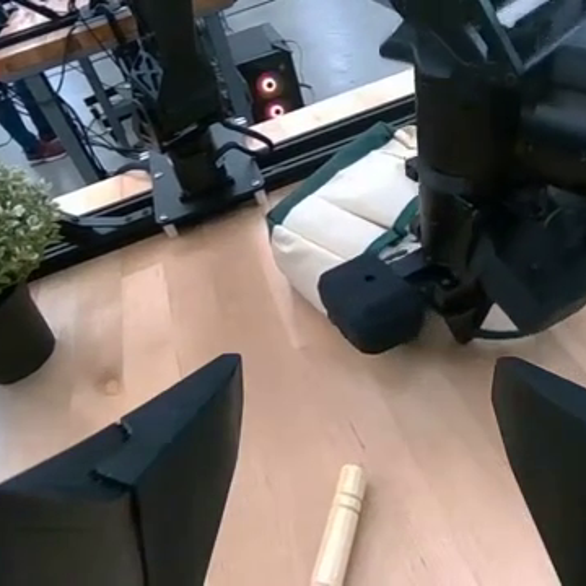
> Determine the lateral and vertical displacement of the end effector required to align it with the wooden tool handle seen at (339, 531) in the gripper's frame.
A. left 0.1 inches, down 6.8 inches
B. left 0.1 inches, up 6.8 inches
A
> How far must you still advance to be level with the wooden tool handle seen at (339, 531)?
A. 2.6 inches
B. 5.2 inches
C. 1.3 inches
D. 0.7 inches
B
